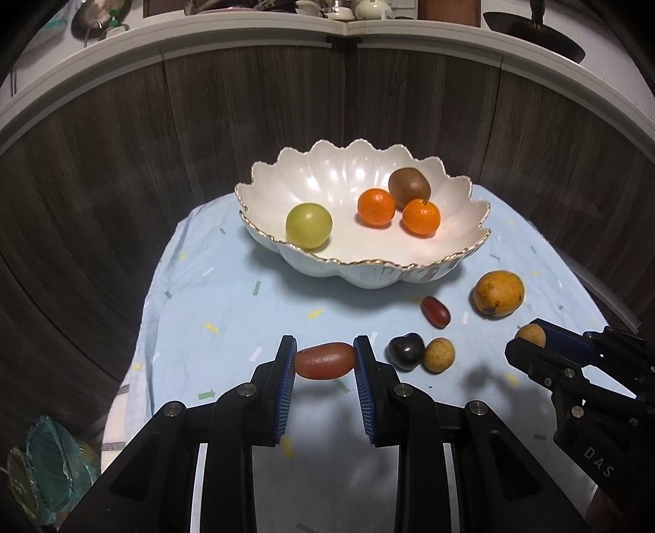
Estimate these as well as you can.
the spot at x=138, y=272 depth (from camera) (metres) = 0.394
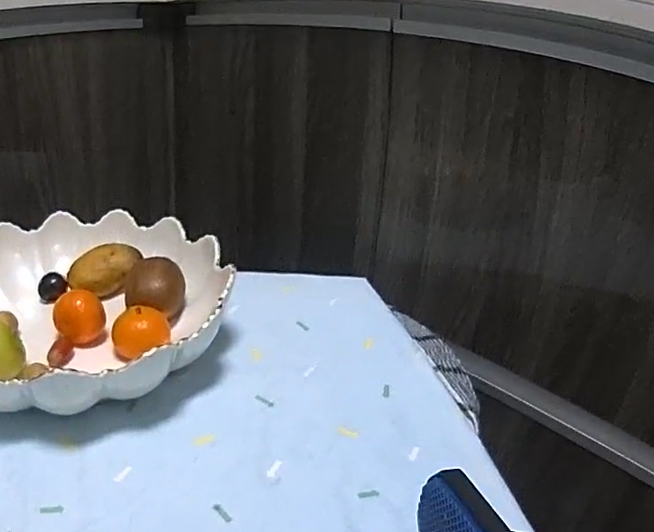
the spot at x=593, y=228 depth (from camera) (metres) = 0.455
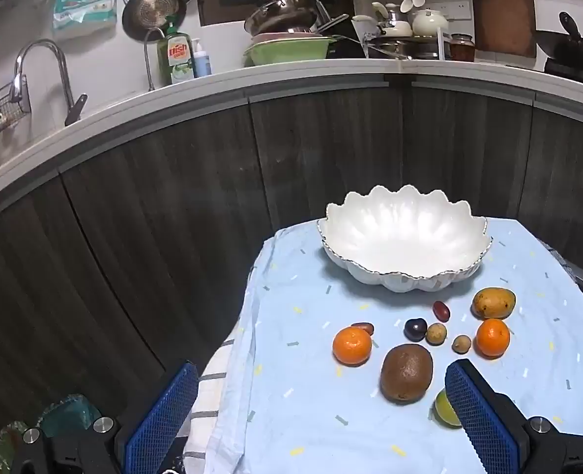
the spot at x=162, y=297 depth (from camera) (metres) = 0.636
